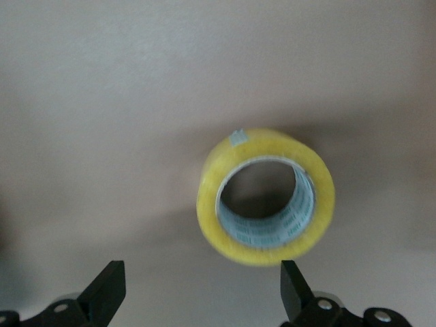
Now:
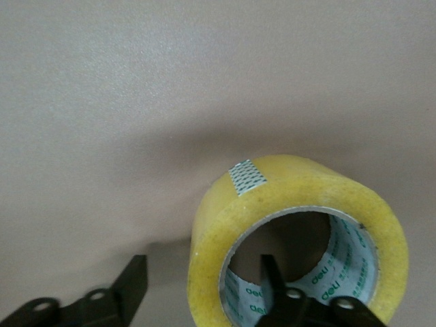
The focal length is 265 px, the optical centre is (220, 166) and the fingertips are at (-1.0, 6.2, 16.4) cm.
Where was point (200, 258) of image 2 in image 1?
[205, 183]
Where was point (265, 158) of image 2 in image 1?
[252, 128]
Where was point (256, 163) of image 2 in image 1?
[245, 130]
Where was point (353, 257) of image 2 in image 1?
[304, 198]
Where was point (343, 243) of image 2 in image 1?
[301, 190]
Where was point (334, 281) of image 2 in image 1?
[293, 214]
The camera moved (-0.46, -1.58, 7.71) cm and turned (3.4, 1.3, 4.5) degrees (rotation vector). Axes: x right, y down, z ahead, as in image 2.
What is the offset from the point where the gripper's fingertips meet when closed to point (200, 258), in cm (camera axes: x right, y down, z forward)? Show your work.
Match in image 1: (205, 183)
Lens distortion: small
With the camera's turn undone = (205, 183) rotated by (-3.4, -1.3, -4.5) degrees = (201, 200)
Parallax in y = 200 - 258 = -58 px
Pixels from centre = 200 - 166 = 34 px
Depth = (focal length * move down - pixels from centre * move ahead) / parallax = (265 * (-1.58) - 34 * 7.71) / (-58) = (-418.7 - 262.14) / (-58) = -680.84 / (-58) = 11.7 cm
Right of the camera = (x - centre x) * depth / focal length = (200 - 220) * 11.7 / 265 = -0.9 cm
Down from the camera = (y - centre y) * depth / focal length = (258 - 166) * 11.7 / 265 = 4.1 cm
From the fingertips = (right, down, depth) - fingertips = (-0.9, 4.1, 11.7) - (-1.0, 6.2, 16.4) = (0.1, -2.1, -4.7) cm
If I closed now, would that point be between the fingertips? no
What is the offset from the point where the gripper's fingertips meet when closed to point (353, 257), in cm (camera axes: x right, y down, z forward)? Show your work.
Match in image 1: (304, 198)
Lens distortion: small
With the camera's turn undone = (304, 198) rotated by (-3.4, -1.3, -4.5) degrees = (301, 207)
Parallax in x = 301 - 353 = -52 px
Pixels from centre = 301 - 220 = 81 px
Depth = (focal length * move right - pixels from centre * move ahead) / parallax = (265 * (-0.46) - 81 * 7.71) / (-52) = (-121.9 - 624.51) / (-52) = -746.41 / (-52) = 14.4 cm
Right of the camera = (x - centre x) * depth / focal length = (353 - 220) * 14.4 / 265 = 7.2 cm
Down from the camera = (y - centre y) * depth / focal length = (257 - 166) * 14.4 / 265 = 4.9 cm
From the fingertips = (right, down, depth) - fingertips = (7.2, 4.9, 14.4) - (-1.0, 6.2, 16.4) = (8.2, -1.3, -2.0) cm
If I closed now, would that point be between the fingertips? no
